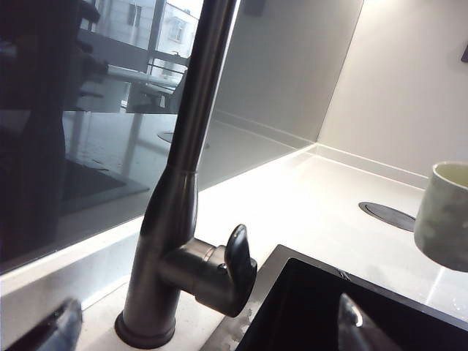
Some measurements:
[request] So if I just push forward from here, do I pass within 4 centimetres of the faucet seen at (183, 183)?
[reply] No
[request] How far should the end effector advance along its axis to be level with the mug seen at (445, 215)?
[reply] 9.1 inches
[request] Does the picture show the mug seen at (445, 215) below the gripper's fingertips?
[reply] No
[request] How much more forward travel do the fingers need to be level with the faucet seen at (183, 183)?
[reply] 5.5 inches
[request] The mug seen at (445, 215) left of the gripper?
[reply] No
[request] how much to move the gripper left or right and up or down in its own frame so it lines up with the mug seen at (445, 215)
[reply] 9.0 inches right, 5.2 inches down
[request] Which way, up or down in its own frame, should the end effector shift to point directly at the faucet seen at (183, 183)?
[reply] Down
